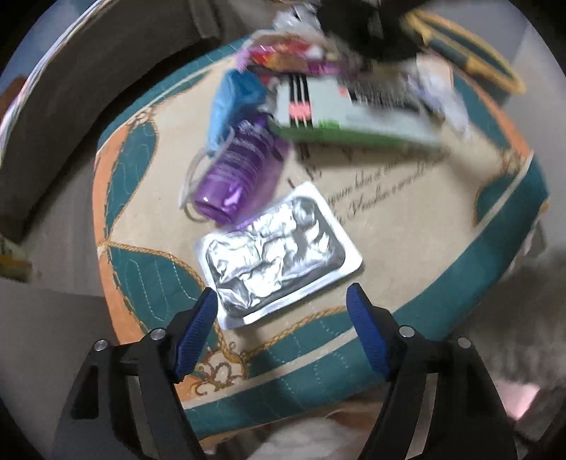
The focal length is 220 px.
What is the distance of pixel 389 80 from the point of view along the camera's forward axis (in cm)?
15.1

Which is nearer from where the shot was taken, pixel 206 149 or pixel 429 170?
pixel 429 170

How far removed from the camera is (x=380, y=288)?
12.8 cm

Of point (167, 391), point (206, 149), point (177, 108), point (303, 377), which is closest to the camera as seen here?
point (167, 391)

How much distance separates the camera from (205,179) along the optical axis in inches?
5.31

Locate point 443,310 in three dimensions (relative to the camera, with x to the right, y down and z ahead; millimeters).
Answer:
(113, 54, 116)

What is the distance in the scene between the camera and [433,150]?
14.6 centimetres

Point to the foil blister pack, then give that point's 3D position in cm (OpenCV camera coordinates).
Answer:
(279, 251), at (-0.3, 1.1, 14.1)

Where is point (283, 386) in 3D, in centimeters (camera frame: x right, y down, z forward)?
(0.0, 10.1, 11.9)

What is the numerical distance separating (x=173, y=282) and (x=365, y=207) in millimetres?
152

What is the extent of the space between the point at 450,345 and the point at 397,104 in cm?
17.5

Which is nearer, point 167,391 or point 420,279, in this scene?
point 167,391

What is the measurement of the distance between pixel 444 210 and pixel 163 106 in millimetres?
321

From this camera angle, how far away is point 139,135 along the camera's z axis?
0.206 m

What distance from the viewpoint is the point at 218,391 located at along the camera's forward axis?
0.402 feet

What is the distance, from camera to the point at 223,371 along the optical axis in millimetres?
127

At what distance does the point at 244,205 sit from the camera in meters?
0.159

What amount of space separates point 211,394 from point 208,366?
0.079ft
